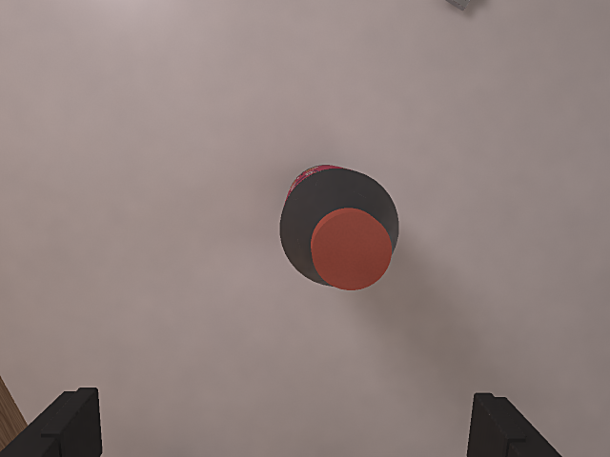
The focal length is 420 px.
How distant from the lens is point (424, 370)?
340mm

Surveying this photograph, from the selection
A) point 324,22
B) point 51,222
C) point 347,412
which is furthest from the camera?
point 347,412

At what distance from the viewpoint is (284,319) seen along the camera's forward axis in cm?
33.1

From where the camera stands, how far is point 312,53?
0.30 m

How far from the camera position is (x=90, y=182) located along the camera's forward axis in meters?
0.31

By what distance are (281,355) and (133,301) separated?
12.4 centimetres

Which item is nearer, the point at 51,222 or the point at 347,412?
the point at 51,222

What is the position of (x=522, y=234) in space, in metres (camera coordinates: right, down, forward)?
(0.168, 0.005, 0.322)

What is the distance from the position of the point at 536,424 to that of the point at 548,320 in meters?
0.09

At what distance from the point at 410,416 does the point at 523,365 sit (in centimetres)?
10.1

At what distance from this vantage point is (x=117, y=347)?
33.3cm

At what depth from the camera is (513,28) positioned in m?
0.30

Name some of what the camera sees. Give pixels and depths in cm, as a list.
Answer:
- bottle (343, 232): 15.5 cm

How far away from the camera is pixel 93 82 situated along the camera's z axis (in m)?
0.30

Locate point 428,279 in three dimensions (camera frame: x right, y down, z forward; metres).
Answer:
(0.097, 0.040, 0.327)

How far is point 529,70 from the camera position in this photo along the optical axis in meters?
0.30

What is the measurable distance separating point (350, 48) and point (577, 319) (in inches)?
10.87

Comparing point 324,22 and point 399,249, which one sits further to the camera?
point 399,249
